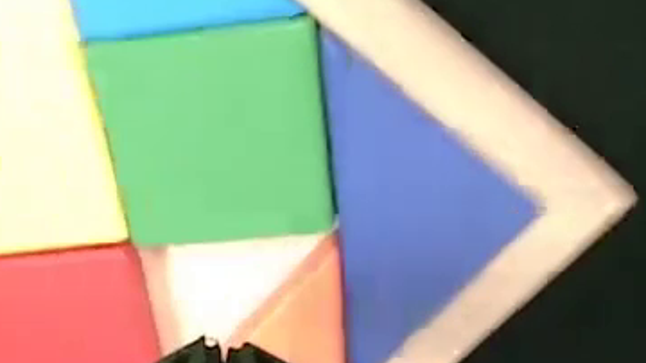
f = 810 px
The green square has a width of 1.5 inches.
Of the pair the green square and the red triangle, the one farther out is the red triangle.
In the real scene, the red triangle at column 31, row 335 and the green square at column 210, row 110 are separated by 2.4 inches, point to point.
